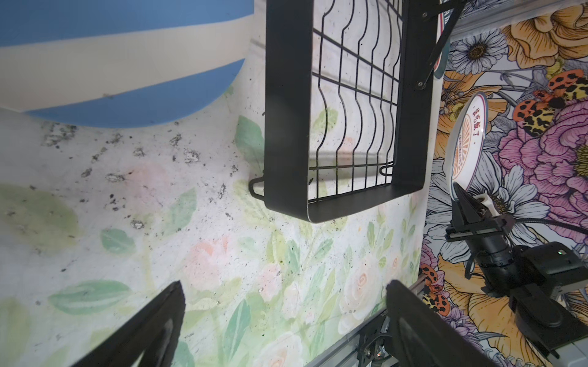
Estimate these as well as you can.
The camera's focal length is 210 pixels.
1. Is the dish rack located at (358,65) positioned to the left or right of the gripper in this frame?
right
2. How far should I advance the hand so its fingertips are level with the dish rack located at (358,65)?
10.0 inches
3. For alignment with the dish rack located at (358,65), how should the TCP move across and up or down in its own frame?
right by 4.0 inches / up by 3.5 inches
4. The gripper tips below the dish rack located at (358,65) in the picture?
yes
